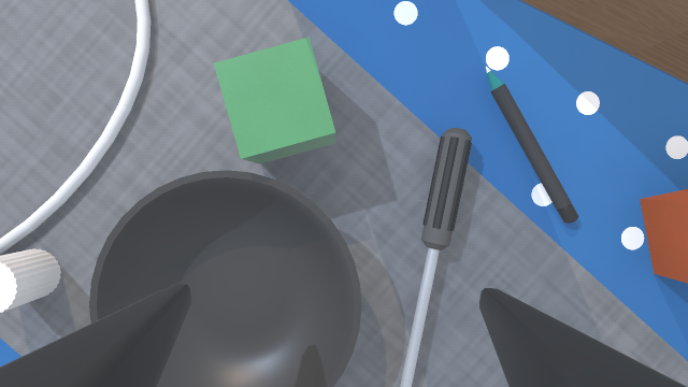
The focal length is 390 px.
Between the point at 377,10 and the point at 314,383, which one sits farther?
the point at 377,10

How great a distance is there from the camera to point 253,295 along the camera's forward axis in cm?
18.9

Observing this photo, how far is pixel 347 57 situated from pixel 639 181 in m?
0.16

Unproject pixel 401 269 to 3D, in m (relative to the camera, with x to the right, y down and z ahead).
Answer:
(0.028, 0.038, 0.194)

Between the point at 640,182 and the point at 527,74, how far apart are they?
0.08 metres

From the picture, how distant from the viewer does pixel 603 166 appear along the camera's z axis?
19.5 cm

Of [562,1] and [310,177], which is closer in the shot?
[310,177]

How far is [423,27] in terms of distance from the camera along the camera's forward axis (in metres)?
0.19

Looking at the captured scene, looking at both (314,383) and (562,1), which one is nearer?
(314,383)

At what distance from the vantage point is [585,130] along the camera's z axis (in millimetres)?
194

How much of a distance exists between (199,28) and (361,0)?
8.0cm

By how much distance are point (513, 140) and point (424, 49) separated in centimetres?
6.3

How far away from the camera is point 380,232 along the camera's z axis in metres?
0.19

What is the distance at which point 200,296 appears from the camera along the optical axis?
188 mm

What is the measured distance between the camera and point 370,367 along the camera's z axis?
0.638ft

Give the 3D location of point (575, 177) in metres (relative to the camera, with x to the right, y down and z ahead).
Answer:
(0.115, -0.008, 0.195)

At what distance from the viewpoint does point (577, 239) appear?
7.70 inches
